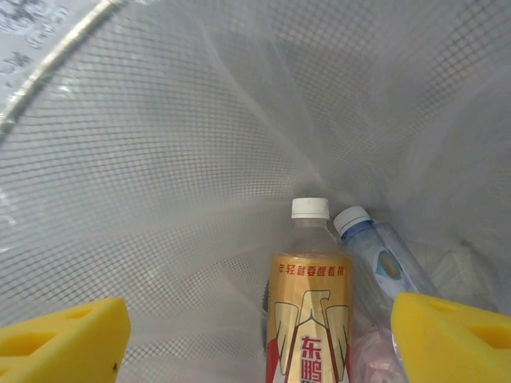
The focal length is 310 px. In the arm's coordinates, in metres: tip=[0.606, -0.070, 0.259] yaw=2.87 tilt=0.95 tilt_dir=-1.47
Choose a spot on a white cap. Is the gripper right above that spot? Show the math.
White cap: pixel (306, 207)
Where the gripper would land: (370, 320)
Error right in the image ≈ -0.025 m
Error up in the image ≈ 0.083 m
Image right, in the arm's axes = (cos(yaw), sin(yaw)) = (cos(2.87), sin(2.87)) = (-0.963, 0.268)
Image up, in the arm's axes = (-sin(yaw), cos(yaw)) = (-0.268, -0.963)
Move = error right * image right + error up * image up = -0.025 * (-0.963, 0.268) + 0.083 * (-0.268, -0.963) = (0.002, -0.087) m
New position = tip + move = (0.606, -0.070) + (0.002, -0.087) = (0.608, -0.157) m
Distance to move = sqrt(0.002^2 + (-0.087)^2) = 0.087 m
Lined up (within 0.02 m)? 0.087 >= 0.02, so no
